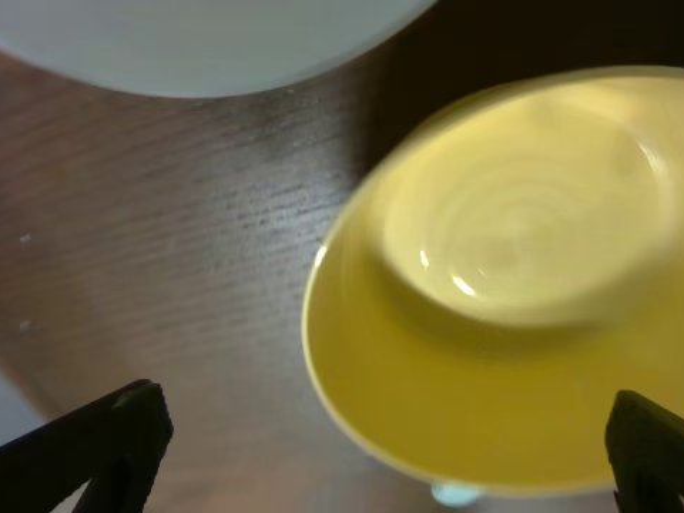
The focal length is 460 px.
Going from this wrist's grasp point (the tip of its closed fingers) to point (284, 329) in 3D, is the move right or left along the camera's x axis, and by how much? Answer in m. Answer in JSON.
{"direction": "left", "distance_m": 0.028}

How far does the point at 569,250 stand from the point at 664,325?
0.036 metres

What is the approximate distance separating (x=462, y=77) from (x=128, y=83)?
3.06 inches

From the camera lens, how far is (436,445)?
0.137m

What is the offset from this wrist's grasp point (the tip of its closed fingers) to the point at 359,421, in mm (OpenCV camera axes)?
(-3, 11, 32)

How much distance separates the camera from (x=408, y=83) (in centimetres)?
11.9

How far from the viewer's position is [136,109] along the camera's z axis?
0.424 ft

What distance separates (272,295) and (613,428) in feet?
0.354

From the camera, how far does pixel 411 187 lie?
13.3 cm

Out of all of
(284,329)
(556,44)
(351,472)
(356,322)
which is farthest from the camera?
(351,472)

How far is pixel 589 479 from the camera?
128 millimetres

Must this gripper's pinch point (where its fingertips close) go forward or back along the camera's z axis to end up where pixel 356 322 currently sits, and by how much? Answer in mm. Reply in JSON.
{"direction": "forward", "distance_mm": 43}

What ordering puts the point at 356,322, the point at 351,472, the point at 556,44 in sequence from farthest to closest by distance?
the point at 351,472
the point at 356,322
the point at 556,44

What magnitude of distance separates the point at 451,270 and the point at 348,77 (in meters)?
0.067

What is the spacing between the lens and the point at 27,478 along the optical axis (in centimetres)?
6.5

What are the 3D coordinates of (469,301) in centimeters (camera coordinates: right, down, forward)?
(4.3, 1.5, 15.4)

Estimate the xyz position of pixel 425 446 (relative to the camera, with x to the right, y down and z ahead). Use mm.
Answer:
(25, 56, 135)

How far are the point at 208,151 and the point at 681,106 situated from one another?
4.60 inches

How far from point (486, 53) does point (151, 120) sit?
0.298ft

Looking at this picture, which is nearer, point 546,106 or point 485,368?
point 546,106

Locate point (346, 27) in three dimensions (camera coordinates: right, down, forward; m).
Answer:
(0.001, -0.037, 0.074)

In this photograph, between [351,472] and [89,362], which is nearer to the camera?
[89,362]

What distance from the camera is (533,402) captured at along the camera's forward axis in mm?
147

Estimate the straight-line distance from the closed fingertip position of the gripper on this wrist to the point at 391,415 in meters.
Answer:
0.043

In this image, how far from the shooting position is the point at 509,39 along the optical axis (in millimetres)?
111

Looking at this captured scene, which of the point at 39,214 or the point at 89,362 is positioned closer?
the point at 39,214

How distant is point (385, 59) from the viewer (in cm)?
11.7
